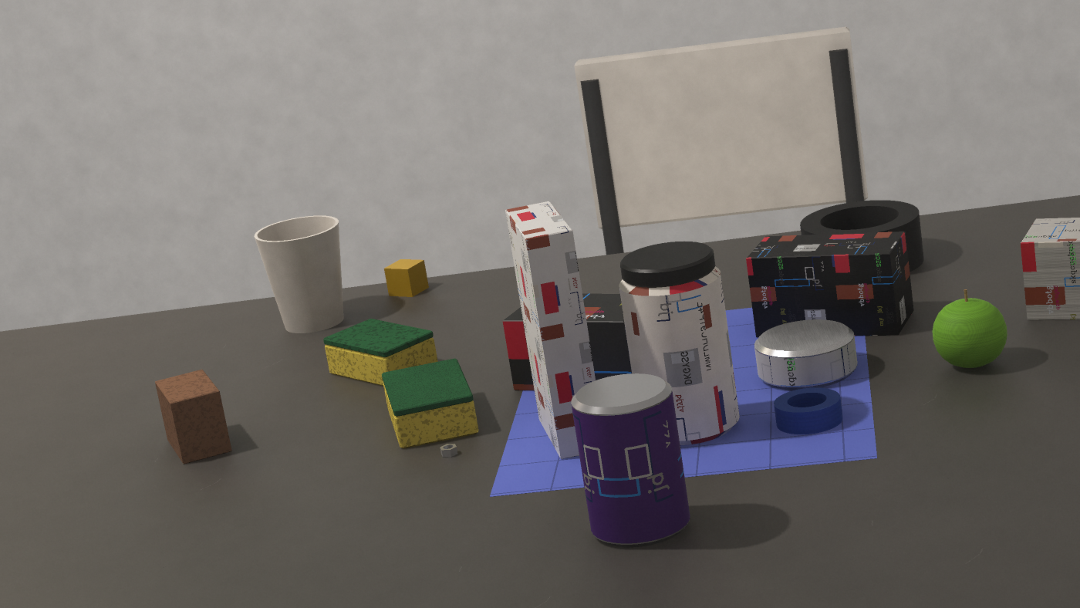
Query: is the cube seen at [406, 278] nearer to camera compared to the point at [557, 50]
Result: yes
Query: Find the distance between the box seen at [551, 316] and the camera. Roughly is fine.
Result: About 1.8 metres from the camera.
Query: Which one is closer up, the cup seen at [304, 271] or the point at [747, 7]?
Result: The cup seen at [304, 271] is closer to the camera.
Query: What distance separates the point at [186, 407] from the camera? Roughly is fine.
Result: I'd say 1.9 metres.
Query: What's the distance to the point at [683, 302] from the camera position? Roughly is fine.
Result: Roughly 1.8 metres.
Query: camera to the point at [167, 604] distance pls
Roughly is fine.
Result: Maybe 1.6 metres.
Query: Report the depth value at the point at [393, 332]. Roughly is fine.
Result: It's roughly 2.1 metres from the lens.
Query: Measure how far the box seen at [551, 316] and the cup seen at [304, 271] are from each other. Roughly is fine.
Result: Straight line: 0.5 metres.
